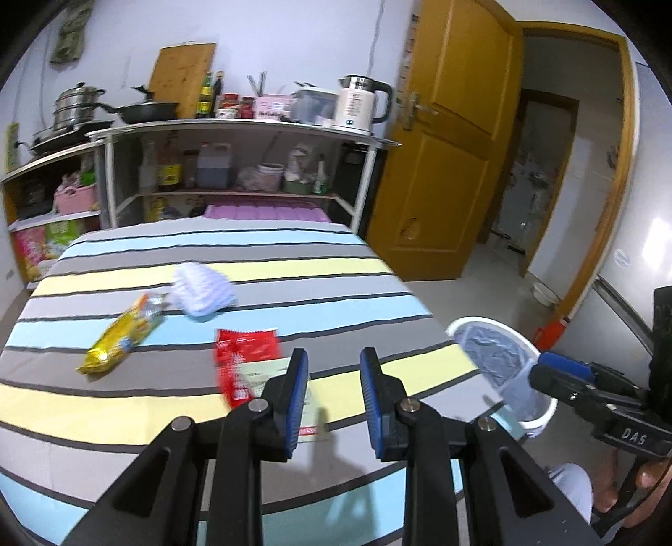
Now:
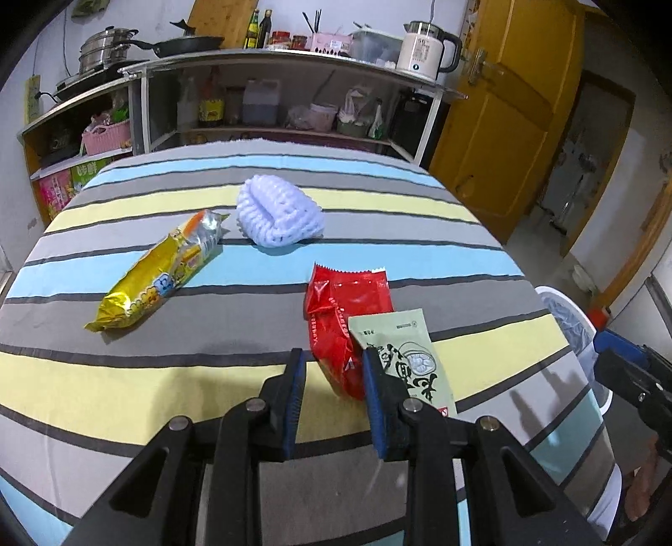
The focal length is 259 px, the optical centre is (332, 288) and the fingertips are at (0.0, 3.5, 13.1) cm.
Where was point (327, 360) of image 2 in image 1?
[227, 393]
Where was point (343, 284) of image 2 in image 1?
[241, 341]
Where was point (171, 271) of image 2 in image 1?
[130, 335]
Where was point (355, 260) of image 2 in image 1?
[260, 320]
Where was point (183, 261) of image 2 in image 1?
[137, 328]
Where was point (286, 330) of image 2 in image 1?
[204, 373]
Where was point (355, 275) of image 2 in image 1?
[251, 334]
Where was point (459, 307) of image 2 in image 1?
[345, 351]
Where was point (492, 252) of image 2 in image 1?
[393, 298]
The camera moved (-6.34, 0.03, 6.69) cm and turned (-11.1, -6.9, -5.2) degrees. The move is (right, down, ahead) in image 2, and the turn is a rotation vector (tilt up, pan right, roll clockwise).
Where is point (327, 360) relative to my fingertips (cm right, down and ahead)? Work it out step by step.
Match in image 1: (227, 393)
Lens distortion: too large to triangulate
Depth by eye ~ 12.8 cm
Right of the camera = (x - centre x) * depth / focal length = (327 - 332) * 12.8 / 259 = -0.2 cm
Down from the camera = (y - centre y) * depth / focal length = (360 - 288) * 12.8 / 259 = 3.6 cm
From the fingertips = (right, down, depth) - fingertips = (-0.2, 3.6, 12.8) - (0.0, 3.5, 13.1) = (-0.2, 0.1, -0.3) cm
Between the fingers? yes
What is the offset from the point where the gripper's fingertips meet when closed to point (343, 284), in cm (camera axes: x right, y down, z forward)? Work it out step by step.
Match in image 1: (241, 341)
Lens distortion: too large to triangulate
Depth by eye ~ 16.3 cm
Right of the camera = (x - centre x) * depth / focal length = (343 - 332) * 16.3 / 259 = 0.7 cm
Down from the camera = (y - centre y) * depth / focal length = (284 - 288) * 16.3 / 259 = -0.3 cm
From the fingertips = (right, down, depth) - fingertips = (0.7, -0.3, 16.3) - (0.0, 3.5, 13.1) = (0.7, -3.8, 3.2) cm
Between the fingers? no
